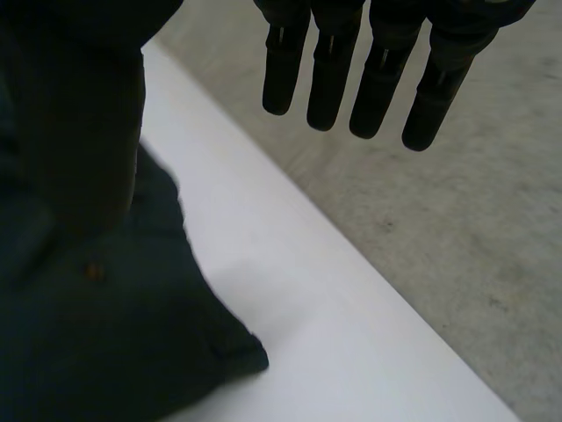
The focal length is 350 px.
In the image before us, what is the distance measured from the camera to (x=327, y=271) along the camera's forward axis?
0.523 m

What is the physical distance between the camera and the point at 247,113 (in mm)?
740

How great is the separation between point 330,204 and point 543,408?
464mm

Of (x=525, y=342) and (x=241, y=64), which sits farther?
(x=241, y=64)

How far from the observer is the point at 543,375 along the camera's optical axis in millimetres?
526

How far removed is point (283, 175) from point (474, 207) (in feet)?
1.122

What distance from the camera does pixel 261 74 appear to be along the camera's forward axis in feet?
2.343

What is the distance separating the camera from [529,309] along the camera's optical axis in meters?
0.526

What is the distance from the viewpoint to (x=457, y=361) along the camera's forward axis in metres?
0.566

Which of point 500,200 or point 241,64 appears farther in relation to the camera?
point 241,64

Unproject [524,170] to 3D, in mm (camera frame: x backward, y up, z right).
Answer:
(-510, 55, 367)

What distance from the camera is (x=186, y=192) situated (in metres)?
0.442

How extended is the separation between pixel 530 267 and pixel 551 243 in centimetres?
4.5

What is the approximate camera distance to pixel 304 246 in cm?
53.2

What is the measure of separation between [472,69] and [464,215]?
0.745ft

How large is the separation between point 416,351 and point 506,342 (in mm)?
162

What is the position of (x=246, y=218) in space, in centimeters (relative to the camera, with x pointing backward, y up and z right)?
(-48.9, -1.5, -4.4)

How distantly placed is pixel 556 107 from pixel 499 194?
0.457 ft

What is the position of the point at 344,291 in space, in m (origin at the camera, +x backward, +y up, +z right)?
(-0.510, -0.123, 0.098)

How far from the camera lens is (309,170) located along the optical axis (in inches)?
26.93
